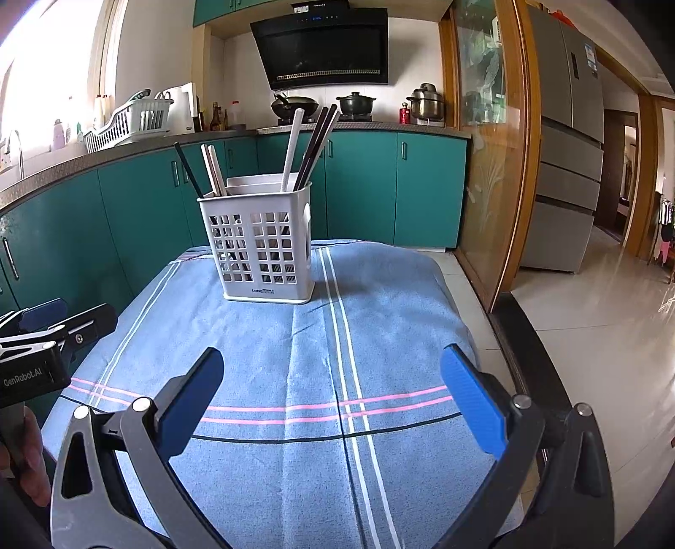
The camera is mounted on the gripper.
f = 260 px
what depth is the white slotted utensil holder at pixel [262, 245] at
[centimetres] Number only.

32.2

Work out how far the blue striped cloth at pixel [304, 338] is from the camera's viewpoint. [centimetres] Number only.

30.0

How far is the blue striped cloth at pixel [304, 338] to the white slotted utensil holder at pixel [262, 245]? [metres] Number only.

0.128

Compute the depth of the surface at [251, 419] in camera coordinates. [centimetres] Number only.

20.5

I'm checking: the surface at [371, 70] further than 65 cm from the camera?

Yes.

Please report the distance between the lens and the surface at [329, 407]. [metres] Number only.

0.218

